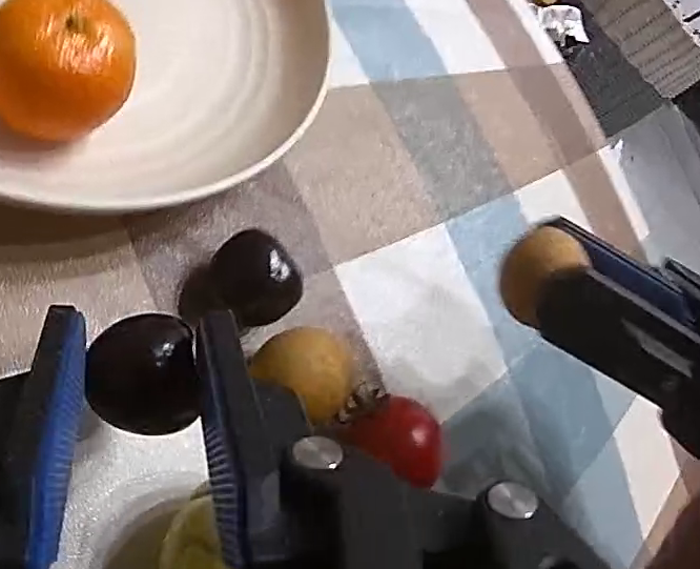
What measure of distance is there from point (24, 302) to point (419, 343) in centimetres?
15.3

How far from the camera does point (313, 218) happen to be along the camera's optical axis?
24.4 centimetres

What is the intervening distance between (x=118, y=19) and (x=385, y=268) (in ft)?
0.47

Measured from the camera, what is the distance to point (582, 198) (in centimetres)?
40.9

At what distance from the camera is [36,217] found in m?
0.17

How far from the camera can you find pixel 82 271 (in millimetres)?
176

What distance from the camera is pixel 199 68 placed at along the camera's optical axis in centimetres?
21.9

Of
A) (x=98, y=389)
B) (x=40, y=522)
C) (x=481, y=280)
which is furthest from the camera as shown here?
(x=481, y=280)

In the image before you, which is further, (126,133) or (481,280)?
(481,280)

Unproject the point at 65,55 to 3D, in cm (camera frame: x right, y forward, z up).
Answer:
(-7.4, 15.0, 6.0)

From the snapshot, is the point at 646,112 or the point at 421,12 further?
the point at 646,112

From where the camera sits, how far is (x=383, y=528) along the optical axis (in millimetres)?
73

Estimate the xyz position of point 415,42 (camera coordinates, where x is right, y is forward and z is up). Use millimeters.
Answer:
(41, 343, 130)

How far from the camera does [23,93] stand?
0.491ft

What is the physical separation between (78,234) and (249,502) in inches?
5.06

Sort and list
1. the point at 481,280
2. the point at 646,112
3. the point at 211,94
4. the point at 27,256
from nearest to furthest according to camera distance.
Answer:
the point at 27,256 < the point at 211,94 < the point at 481,280 < the point at 646,112

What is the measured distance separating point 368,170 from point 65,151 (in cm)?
13.5

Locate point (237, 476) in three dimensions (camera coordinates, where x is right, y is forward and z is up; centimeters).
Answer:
(-1.3, 8.2, -2.6)

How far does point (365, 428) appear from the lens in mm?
198

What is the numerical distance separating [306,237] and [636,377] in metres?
0.13

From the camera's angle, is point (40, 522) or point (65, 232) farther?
point (65, 232)

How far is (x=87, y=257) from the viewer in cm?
17.9

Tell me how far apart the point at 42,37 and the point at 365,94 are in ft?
0.57
